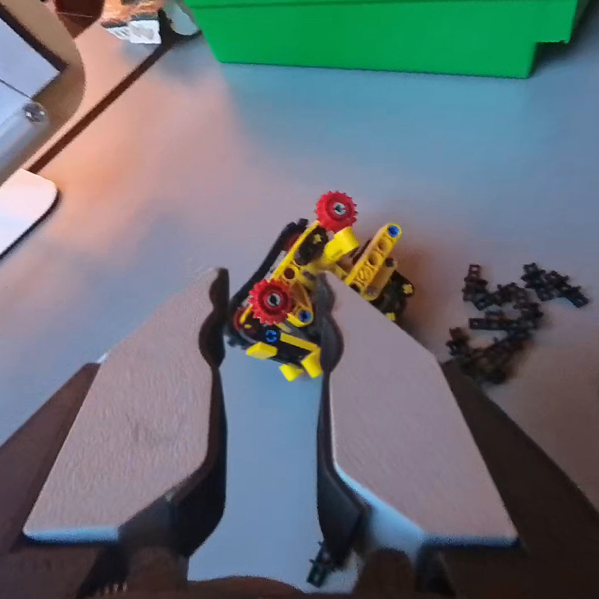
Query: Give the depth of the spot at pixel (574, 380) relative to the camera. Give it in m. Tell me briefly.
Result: 0.189 m, roughly.
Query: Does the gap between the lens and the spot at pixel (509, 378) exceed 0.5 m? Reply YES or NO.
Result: NO
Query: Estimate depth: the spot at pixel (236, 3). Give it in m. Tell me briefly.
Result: 0.356 m or so.
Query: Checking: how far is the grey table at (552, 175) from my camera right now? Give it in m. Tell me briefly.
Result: Estimated at 0.254 m.
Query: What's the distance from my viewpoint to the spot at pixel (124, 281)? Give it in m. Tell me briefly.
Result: Looks like 0.285 m.
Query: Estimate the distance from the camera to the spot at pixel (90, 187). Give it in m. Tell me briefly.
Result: Somewhere near 0.357 m.
